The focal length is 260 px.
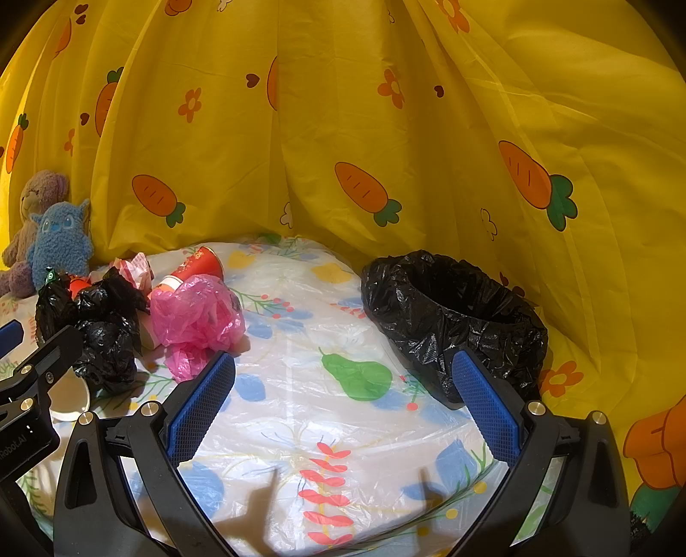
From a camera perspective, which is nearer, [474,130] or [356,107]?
[474,130]

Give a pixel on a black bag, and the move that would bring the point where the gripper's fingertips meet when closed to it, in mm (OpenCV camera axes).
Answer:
(455, 316), offset (133, 5, 161)

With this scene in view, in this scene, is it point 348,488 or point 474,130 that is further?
point 474,130

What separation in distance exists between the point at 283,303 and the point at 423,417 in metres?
0.265

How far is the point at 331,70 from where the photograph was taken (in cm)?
42.4

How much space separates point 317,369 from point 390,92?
1.596 ft

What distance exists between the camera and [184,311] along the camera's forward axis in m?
0.222

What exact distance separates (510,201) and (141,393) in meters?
0.577

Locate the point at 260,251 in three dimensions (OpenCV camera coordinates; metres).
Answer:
(-0.178, -0.065, 0.570)

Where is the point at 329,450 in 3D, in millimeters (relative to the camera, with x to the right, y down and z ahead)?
(-9, 136, 183)

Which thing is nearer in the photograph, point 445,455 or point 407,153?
point 445,455

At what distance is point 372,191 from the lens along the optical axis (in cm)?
52.1

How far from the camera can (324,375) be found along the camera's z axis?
10.57 inches

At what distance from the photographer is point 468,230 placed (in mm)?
526

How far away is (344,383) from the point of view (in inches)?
10.20

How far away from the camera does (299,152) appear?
0.536 meters

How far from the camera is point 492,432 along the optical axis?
0.063 meters

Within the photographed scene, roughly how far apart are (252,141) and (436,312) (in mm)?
462
